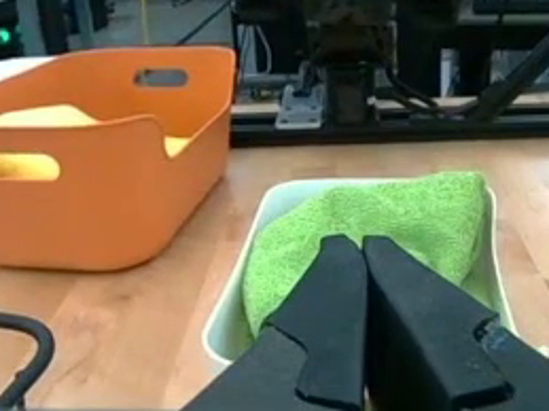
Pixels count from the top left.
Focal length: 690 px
In camera coordinates, point (x=94, y=306) has a depth of 48.8 centimeters.
From the viewpoint of this photo, point (x=458, y=104) is 84.3 centimeters away.
The distance separating point (x=41, y=111) and point (x=458, y=104) is roughly 49.7 centimeters.
Point (x=41, y=111) sits 60.9 centimeters from the camera.
From the viewpoint of this photo, point (x=282, y=227) is 38.1 centimeters away.
Looking through the camera, point (x=372, y=153) is about 74.3 centimeters away.
Between point (x=162, y=291) and point (x=357, y=405), the nearer to the camera turns out to be point (x=357, y=405).
